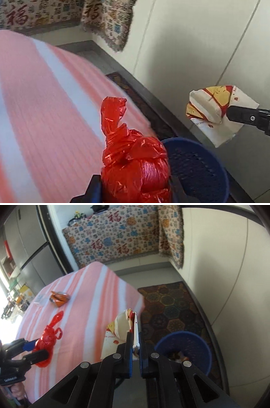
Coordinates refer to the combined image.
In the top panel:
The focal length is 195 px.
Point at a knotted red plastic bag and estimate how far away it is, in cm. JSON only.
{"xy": [134, 188], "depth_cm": 10.6}
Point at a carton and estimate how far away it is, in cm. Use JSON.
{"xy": [217, 111], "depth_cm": 20.0}
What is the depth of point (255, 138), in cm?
55.5
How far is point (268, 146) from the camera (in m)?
0.52
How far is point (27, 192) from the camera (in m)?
0.17
